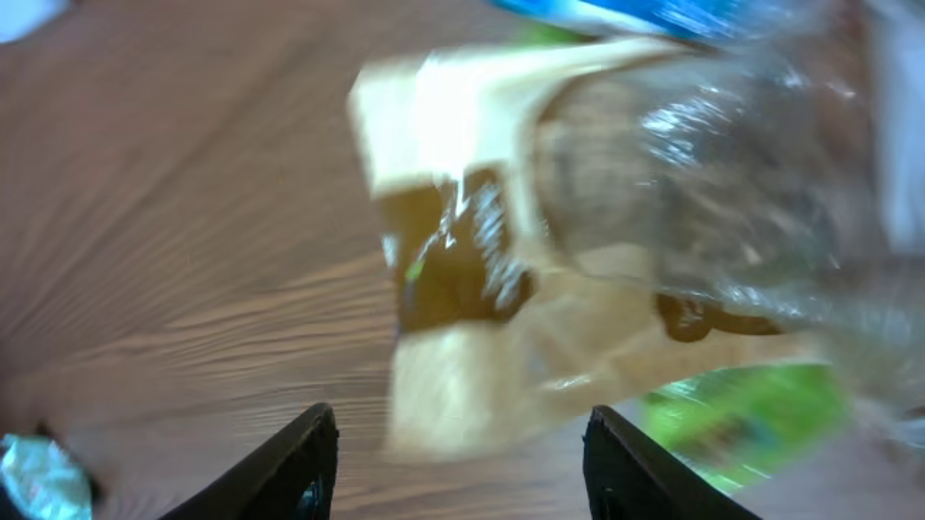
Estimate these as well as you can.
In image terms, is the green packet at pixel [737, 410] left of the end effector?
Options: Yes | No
No
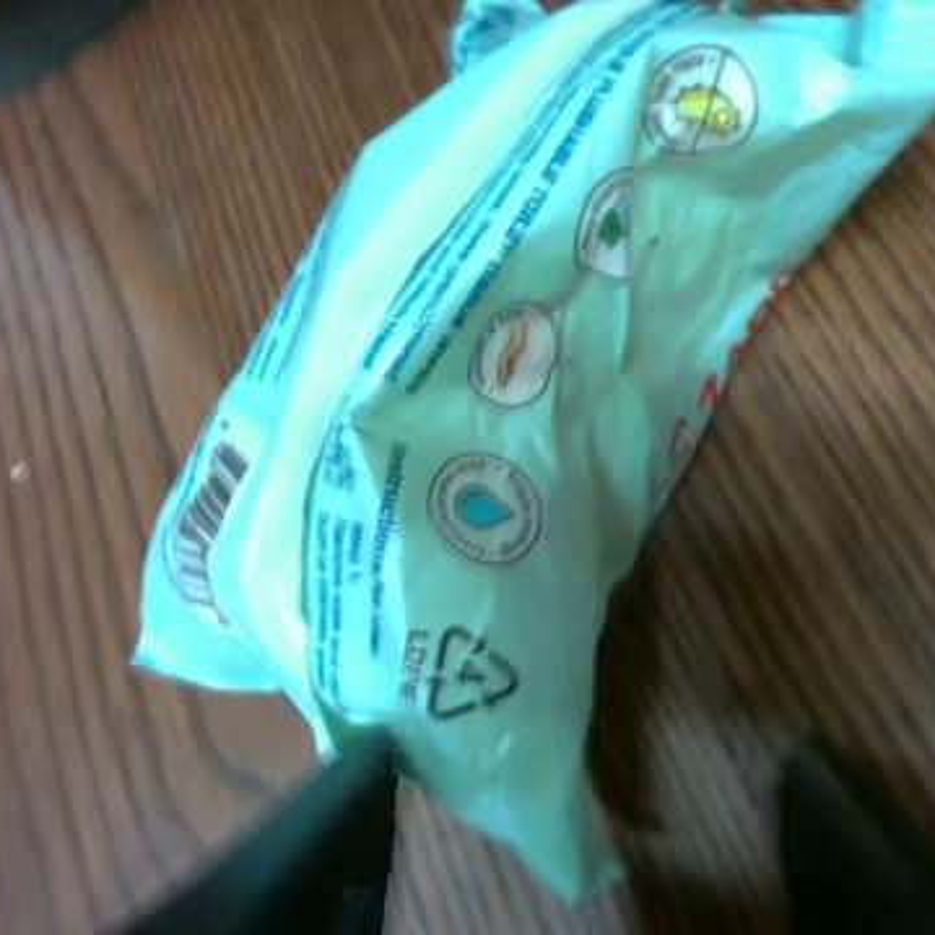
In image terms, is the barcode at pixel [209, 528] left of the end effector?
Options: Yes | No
Yes
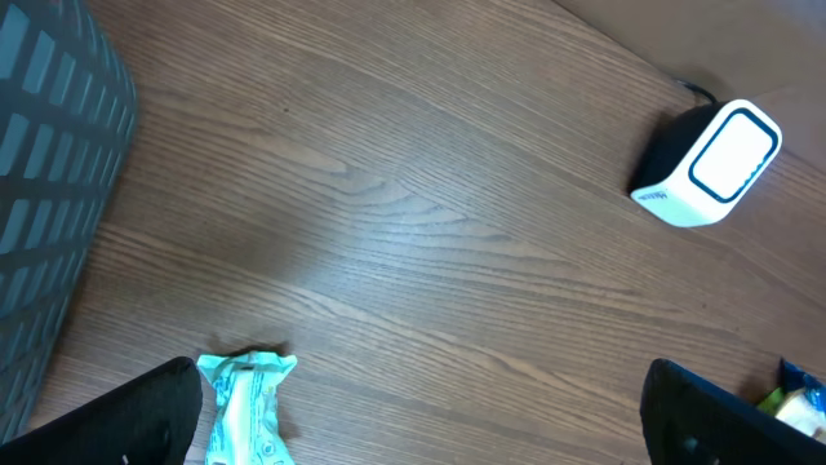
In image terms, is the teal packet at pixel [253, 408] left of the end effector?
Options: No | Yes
Yes
